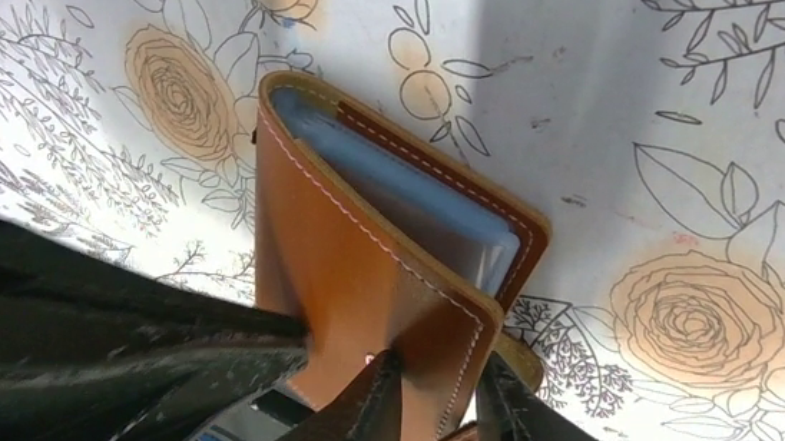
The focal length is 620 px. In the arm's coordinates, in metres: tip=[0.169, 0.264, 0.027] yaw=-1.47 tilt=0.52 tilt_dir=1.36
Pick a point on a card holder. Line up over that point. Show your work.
Card holder: pixel (398, 248)
Where the gripper would land: (438, 363)
Offset right in the picture ≈ -0.007 m
Offset up in the picture ≈ 0.035 m
Picture right, in the arm's axes = (cos(yaw), sin(yaw)) = (cos(-1.47), sin(-1.47)) = (0.101, -0.995)
Picture up, in the arm's axes = (-sin(yaw), cos(yaw)) = (0.995, 0.101)
Move = offset right × picture right + offset up × picture up = -0.007 × (0.101, -0.995) + 0.035 × (0.995, 0.101) = (0.034, 0.011) m
New position = tip + move = (0.169, 0.264) + (0.034, 0.011) = (0.203, 0.275) m
Length of the move = √(0.034² + 0.011²) = 0.036 m
Lined up before moving (within 0.02 m)? 0.036 ≥ 0.02, so no
